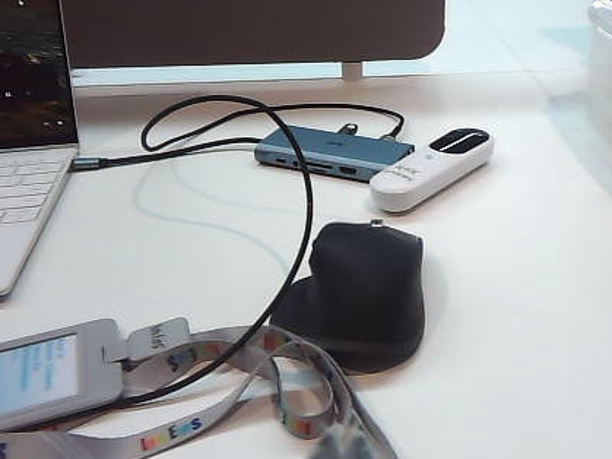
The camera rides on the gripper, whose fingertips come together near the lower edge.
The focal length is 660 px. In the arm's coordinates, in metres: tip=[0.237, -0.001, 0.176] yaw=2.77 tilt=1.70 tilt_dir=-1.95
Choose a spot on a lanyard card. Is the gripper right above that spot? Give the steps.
Lanyard card: at (13, 376)
Where the gripper would land: below the image
Gap right in the image ≈ -0.190 m
Gap up in the image ≈ 0.182 m
Image right, in the arm's axes = (cos(yaw), sin(yaw)) = (cos(2.77), sin(2.77)) = (-0.932, 0.363)
Image up, in the arm's axes = (-sin(yaw), cos(yaw)) = (-0.363, -0.932)
Move = gap right · image right + gap up · image up = -0.190 · (-0.932, 0.363) + 0.182 · (-0.363, -0.932) = (0.111, -0.239) m
Target = tip + move = (0.237, -0.001) + (0.111, -0.239) = (0.348, -0.240) m
Length of the move = √(0.111² + (-0.239)²) = 0.264 m
Lined up (within 0.02 m)? 0.264 ≥ 0.02, so no
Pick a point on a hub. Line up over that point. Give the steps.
Hub: at (332, 151)
Where the gripper would land: below the image
Gap right in the image ≈ -0.062 m
Gap up in the image ≈ 0.427 m
Image right, in the arm's axes = (cos(yaw), sin(yaw)) = (cos(2.77), sin(2.77)) = (-0.932, 0.363)
Image up, in the arm's axes = (-sin(yaw), cos(yaw)) = (-0.363, -0.932)
Move = gap right · image right + gap up · image up = -0.062 · (-0.932, 0.363) + 0.427 · (-0.363, -0.932) = (-0.097, -0.420) m
Target = tip + move = (0.237, -0.001) + (-0.097, -0.420) = (0.140, -0.421) m
Length of the move = √((-0.097)² + (-0.420)²) = 0.431 m
Lined up before moving (within 0.02 m)? 0.431 ≥ 0.02, so no
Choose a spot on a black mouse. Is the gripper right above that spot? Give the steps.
Black mouse: at (360, 290)
Where the gripper would land: below the image
Gap right in the image ≈ -0.023 m
Gap up in the image ≈ 0.216 m
Image right, in the arm's axes = (cos(yaw), sin(yaw)) = (cos(2.77), sin(2.77)) = (-0.932, 0.363)
Image up, in the arm's axes = (-sin(yaw), cos(yaw)) = (-0.363, -0.932)
Move = gap right · image right + gap up · image up = -0.023 · (-0.932, 0.363) + 0.216 · (-0.363, -0.932) = (-0.057, -0.210) m
Target = tip + move = (0.237, -0.001) + (-0.057, -0.210) = (0.180, -0.211) m
Length of the move = √((-0.057)² + (-0.210)²) = 0.218 m
Lined up (within 0.02 m)? 0.218 ≥ 0.02, so no
